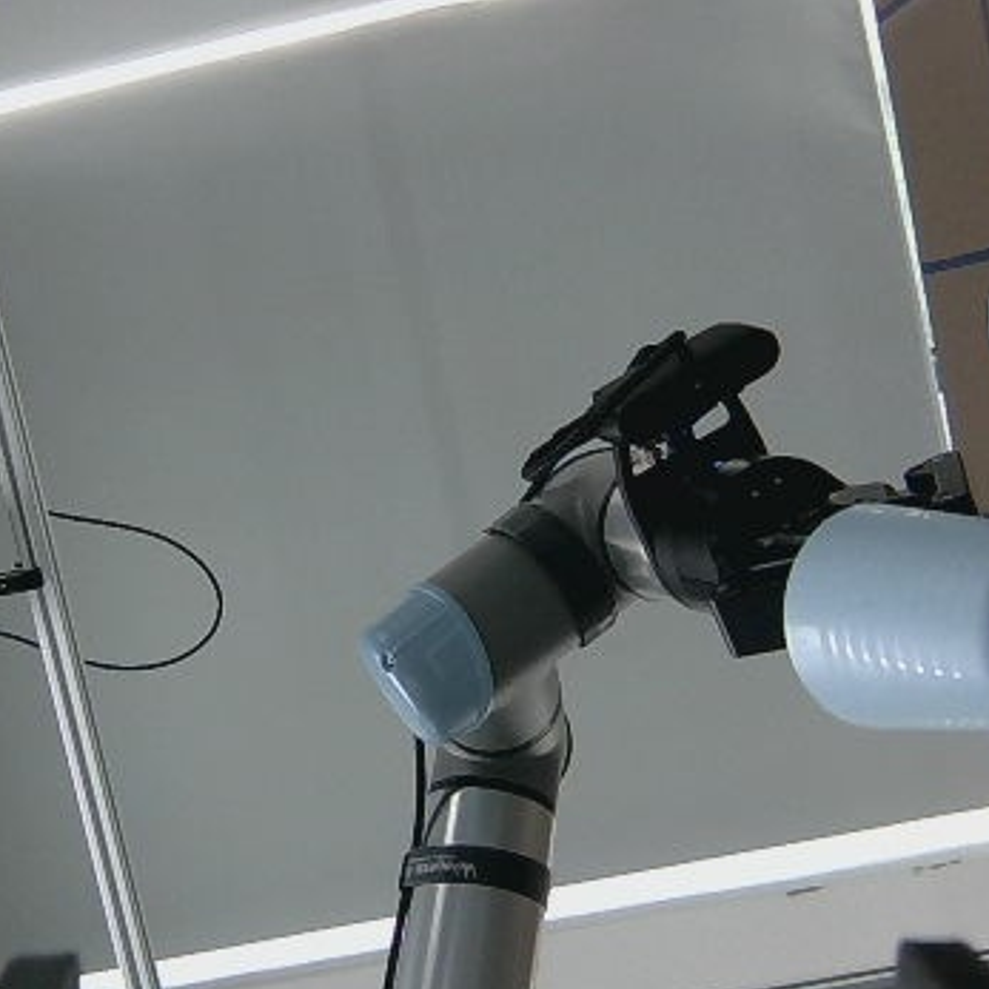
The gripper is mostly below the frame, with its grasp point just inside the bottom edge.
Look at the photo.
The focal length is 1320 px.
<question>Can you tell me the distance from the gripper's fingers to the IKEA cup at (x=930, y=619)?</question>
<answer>Looks like 27.8 cm.</answer>
